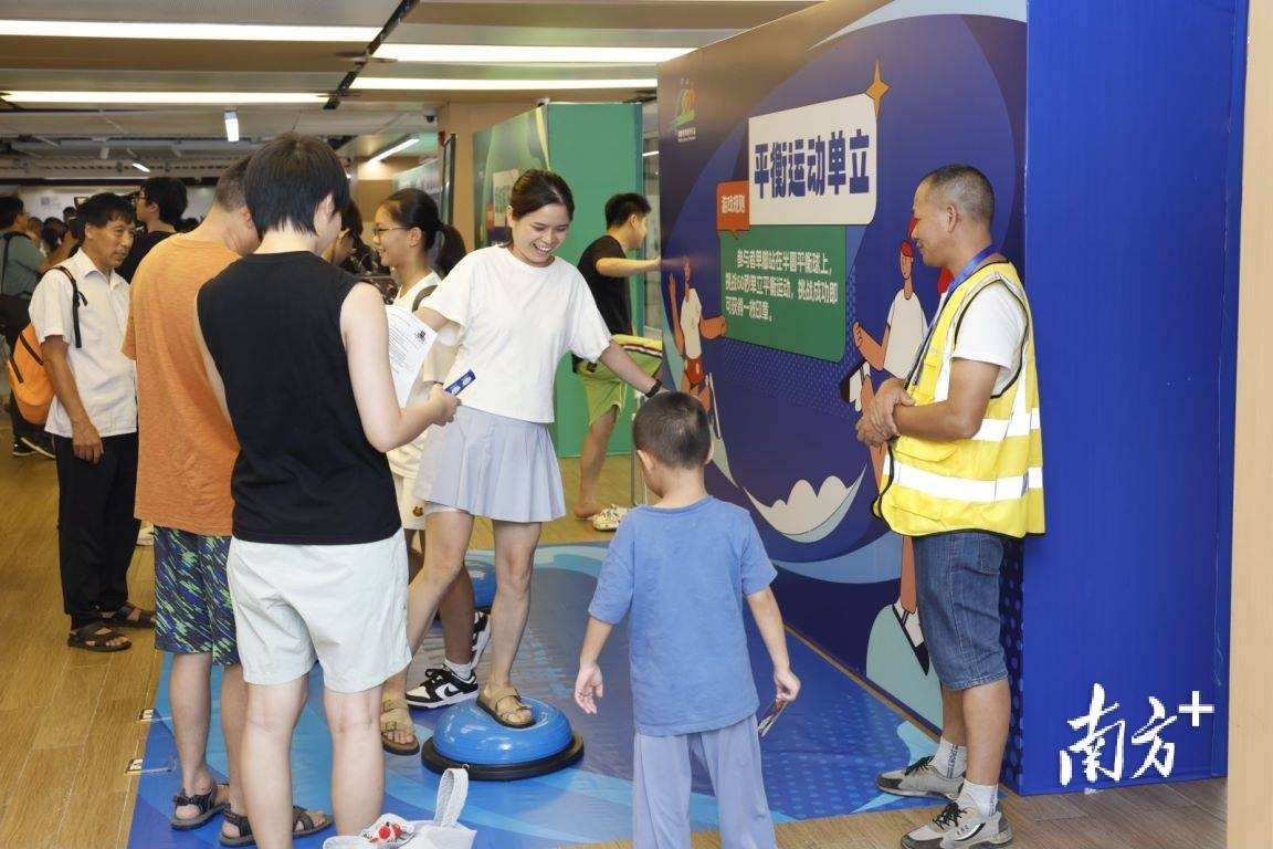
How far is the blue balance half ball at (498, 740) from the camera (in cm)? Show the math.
Edge pixels: (431, 737), (571, 727)
Real span ~ 37.1 cm
Span in pixels = sqrt((571 - 431)**2 + (737 - 727)**2) = 140 px
Focal length ~ 1380 px
Depth = focal length * real span / span in pixels = 1380 * 37.1 / 140 = 365.7 cm
